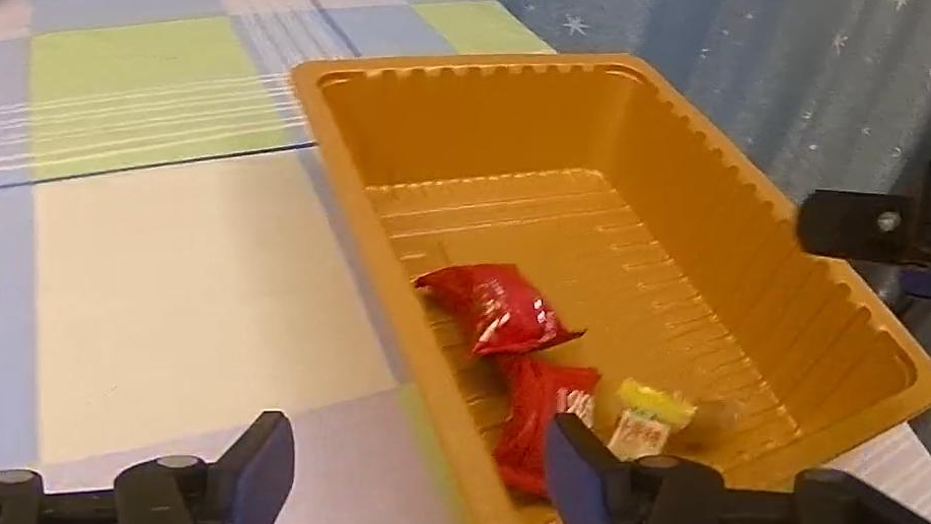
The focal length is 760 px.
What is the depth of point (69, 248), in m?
0.335
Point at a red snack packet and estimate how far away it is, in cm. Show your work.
Location: (501, 313)
Opposite edges: (469, 337), (525, 279)
Size in the image = √((525 − 469)² + (337 − 279)²) = 81 px
Real size ≈ 3.4 cm
Depth = focal length × real size / size in the image = 760 × 3.4 / 81 = 31.9 cm
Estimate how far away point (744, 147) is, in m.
1.110
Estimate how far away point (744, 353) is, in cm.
35.0
